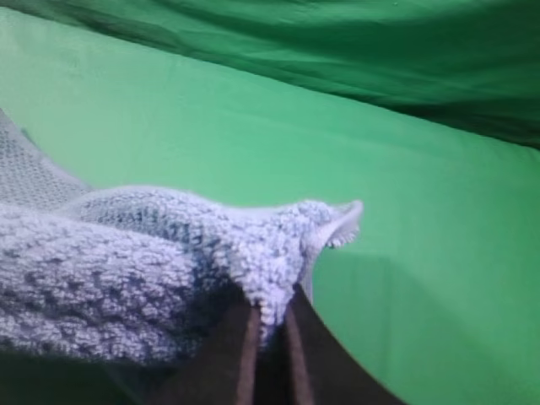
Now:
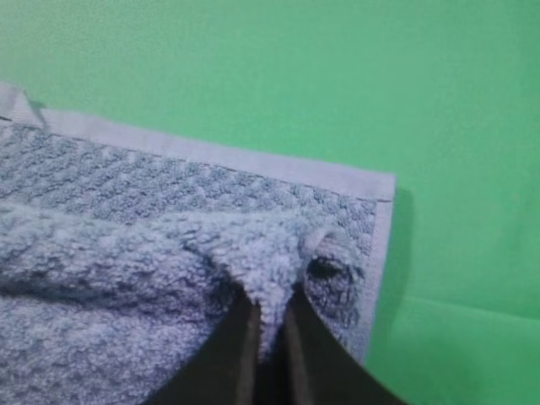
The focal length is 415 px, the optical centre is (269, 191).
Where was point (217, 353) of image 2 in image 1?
on the gripper
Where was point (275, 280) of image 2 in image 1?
moved
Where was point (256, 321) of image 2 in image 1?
on the gripper
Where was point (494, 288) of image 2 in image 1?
out of view
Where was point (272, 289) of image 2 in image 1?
moved
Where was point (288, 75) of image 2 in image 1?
hidden
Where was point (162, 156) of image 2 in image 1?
hidden
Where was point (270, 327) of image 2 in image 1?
moved
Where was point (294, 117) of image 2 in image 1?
hidden
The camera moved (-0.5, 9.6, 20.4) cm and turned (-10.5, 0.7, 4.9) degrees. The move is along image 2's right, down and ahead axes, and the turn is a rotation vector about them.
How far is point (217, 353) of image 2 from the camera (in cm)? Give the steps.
In image 1: it moves with the camera, so can't triangulate
Depth ≈ 8.0 cm
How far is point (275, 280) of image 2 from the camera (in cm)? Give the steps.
In image 1: it moved, so can't triangulate
Depth ≈ 11.1 cm
